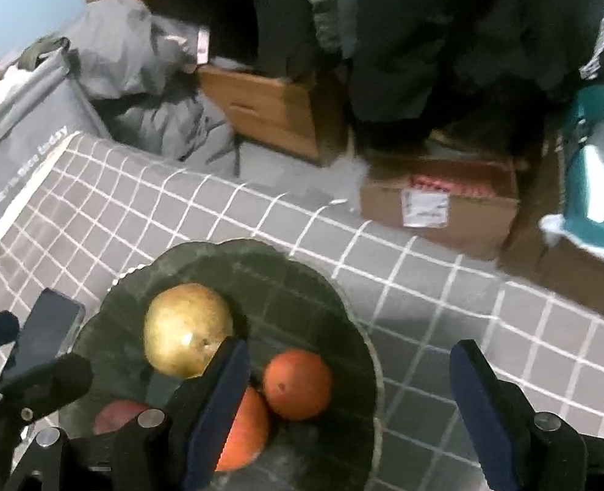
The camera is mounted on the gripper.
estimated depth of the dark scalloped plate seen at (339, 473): 20.8 cm.
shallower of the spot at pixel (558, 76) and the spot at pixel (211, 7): The spot at pixel (558, 76).
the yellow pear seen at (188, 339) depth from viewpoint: 22.8 cm.
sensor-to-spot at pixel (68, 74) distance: 43.4 cm.
